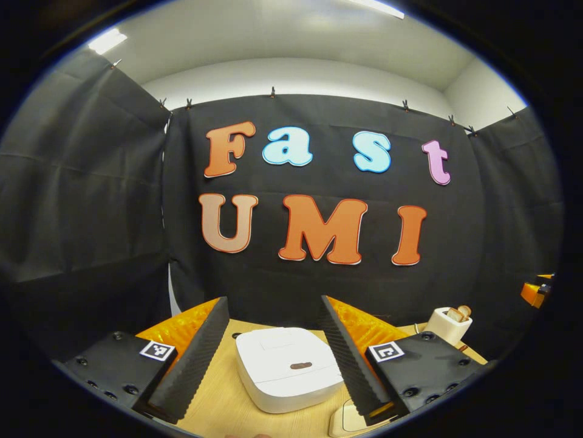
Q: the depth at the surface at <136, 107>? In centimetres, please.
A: I'd say 60cm.
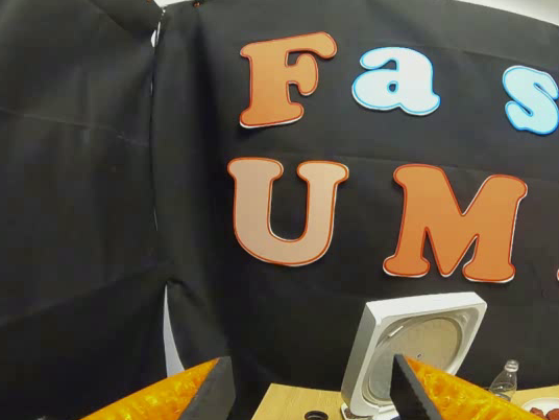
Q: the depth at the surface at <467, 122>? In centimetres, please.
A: I'd say 74cm.
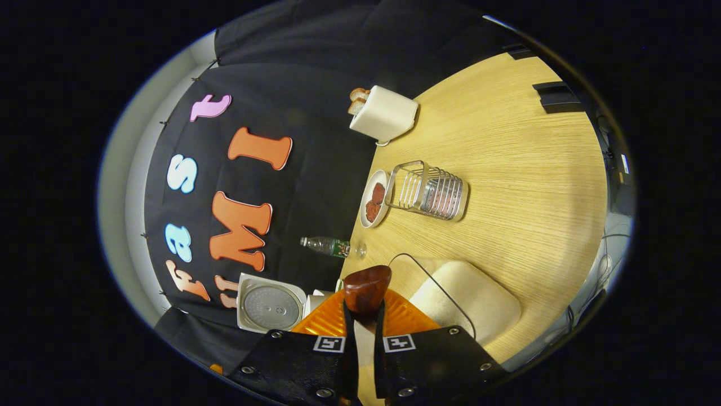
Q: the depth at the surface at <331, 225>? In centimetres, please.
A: I'd say 81cm.
